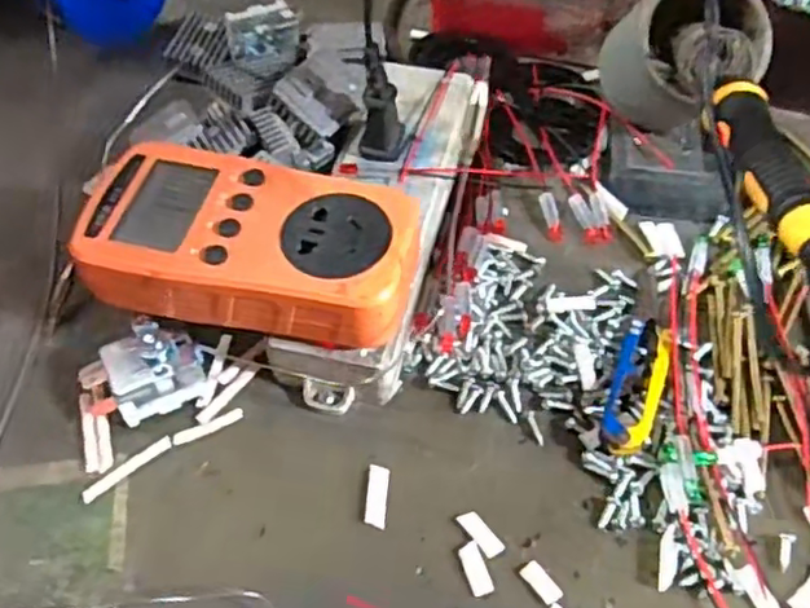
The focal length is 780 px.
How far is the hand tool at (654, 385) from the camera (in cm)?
32.7
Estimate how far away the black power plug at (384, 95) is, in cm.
34.9
